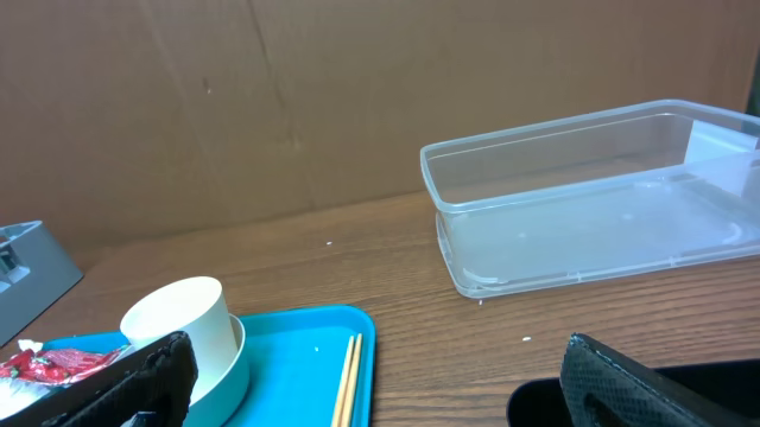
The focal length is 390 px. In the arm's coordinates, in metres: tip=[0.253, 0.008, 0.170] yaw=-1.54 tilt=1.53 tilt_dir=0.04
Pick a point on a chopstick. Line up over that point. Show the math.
Chopstick: pixel (347, 390)
Spot straight below the gripper: below the image
Error right in the image ≈ -0.061 m
Error up in the image ≈ 0.136 m
Image right, in the arm's axes = (cos(yaw), sin(yaw)) = (cos(-1.54), sin(-1.54)) = (0.031, -1.000)
Image up, in the arm's axes = (-sin(yaw), cos(yaw)) = (1.000, 0.031)
Move = error right × image right + error up × image up = -0.061 × (0.031, -1.000) + 0.136 × (1.000, 0.031) = (0.134, 0.065) m
New position = tip + move = (0.253, 0.008) + (0.134, 0.065) = (0.387, 0.073) m
Length of the move = √(0.134² + 0.065²) = 0.149 m
Lined up before the move (within 0.02 m)? 0.149 ≥ 0.02, so no
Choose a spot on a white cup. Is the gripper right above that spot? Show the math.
White cup: pixel (185, 307)
Spot straight below the gripper: below the image
Error right in the image ≈ -0.180 m
Error up in the image ≈ 0.172 m
Image right, in the arm's axes = (cos(yaw), sin(yaw)) = (cos(-1.54), sin(-1.54)) = (0.031, -1.000)
Image up, in the arm's axes = (-sin(yaw), cos(yaw)) = (1.000, 0.031)
Move = error right × image right + error up × image up = -0.180 × (0.031, -1.000) + 0.172 × (1.000, 0.031) = (0.166, 0.185) m
New position = tip + move = (0.253, 0.008) + (0.166, 0.185) = (0.419, 0.193) m
Length of the move = √(0.166² + 0.185²) = 0.249 m
Lined up (within 0.02 m)? 0.249 ≥ 0.02, so no
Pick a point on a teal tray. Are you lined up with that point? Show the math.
Teal tray: pixel (297, 342)
Spot straight below the gripper: below the image
Error right in the image ≈ -0.117 m
Error up in the image ≈ 0.204 m
Image right, in the arm's axes = (cos(yaw), sin(yaw)) = (cos(-1.54), sin(-1.54)) = (0.031, -1.000)
Image up, in the arm's axes = (-sin(yaw), cos(yaw)) = (1.000, 0.031)
Move = error right × image right + error up × image up = -0.117 × (0.031, -1.000) + 0.204 × (1.000, 0.031) = (0.200, 0.123) m
New position = tip + move = (0.253, 0.008) + (0.200, 0.123) = (0.453, 0.131) m
Length of the move = √(0.200² + 0.123²) = 0.235 m
Lined up (within 0.02 m)? 0.235 ≥ 0.02, so no
